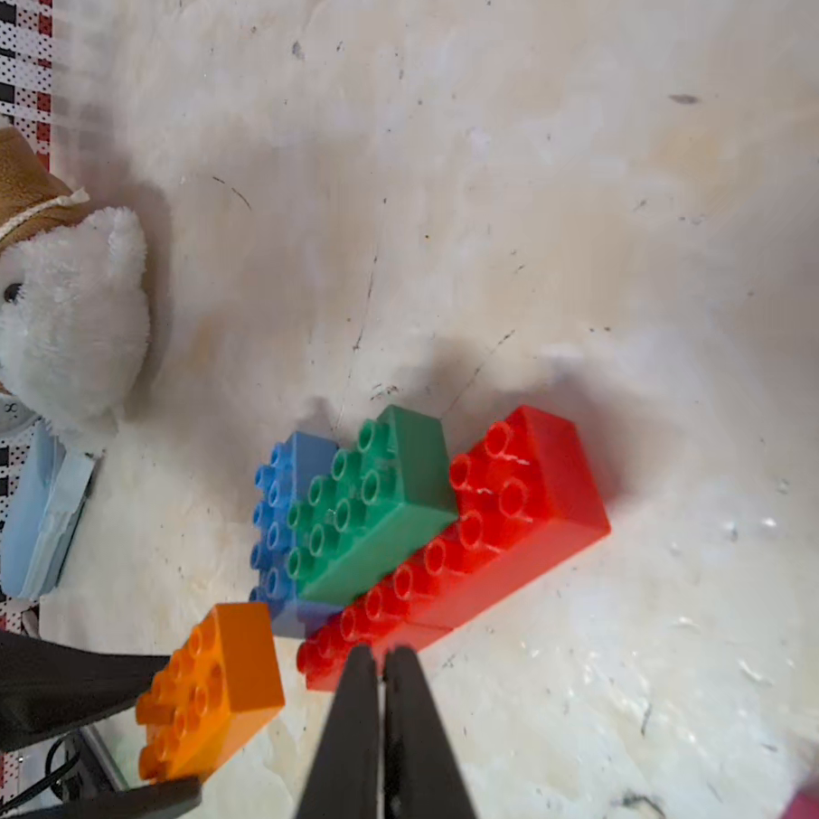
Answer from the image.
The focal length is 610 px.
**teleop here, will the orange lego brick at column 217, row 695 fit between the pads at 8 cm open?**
yes

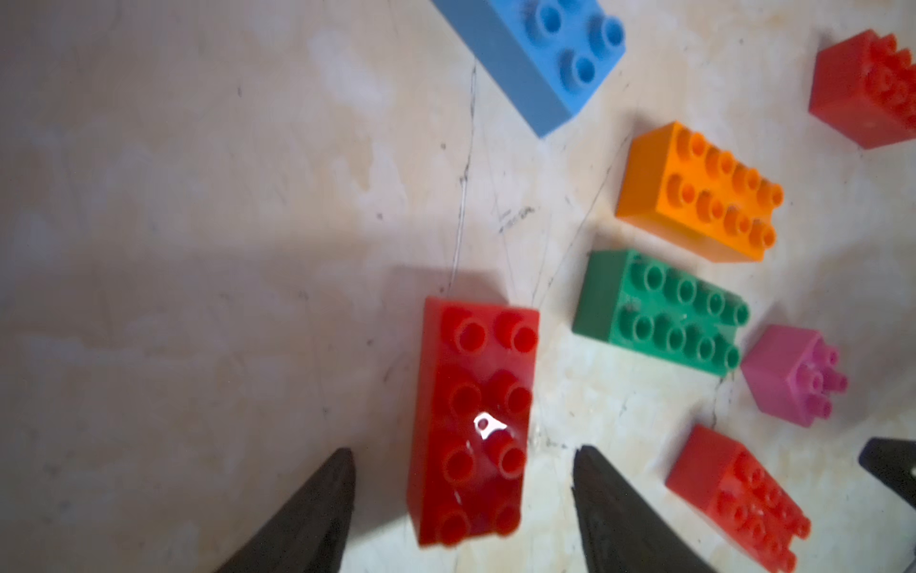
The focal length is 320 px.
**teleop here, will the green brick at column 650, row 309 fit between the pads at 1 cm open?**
no

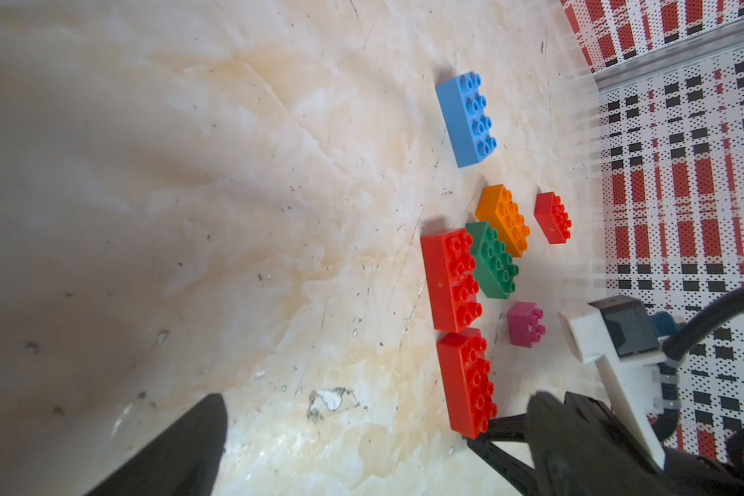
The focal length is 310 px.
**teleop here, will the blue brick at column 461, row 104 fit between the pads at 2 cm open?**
no

